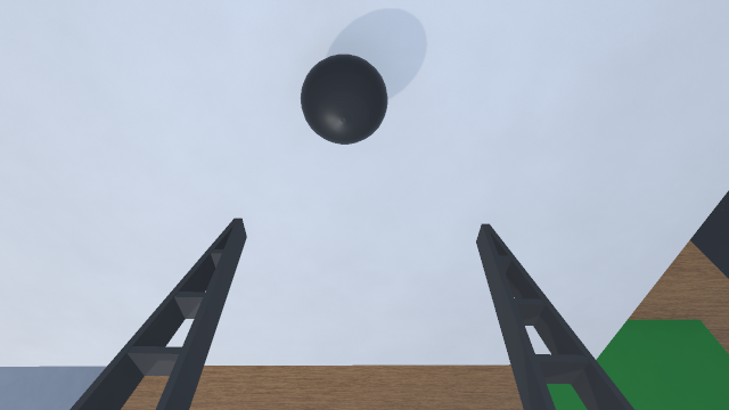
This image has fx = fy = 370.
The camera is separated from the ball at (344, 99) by 6.5 in.
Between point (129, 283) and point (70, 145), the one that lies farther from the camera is point (129, 283).
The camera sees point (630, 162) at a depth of 9.3 in.
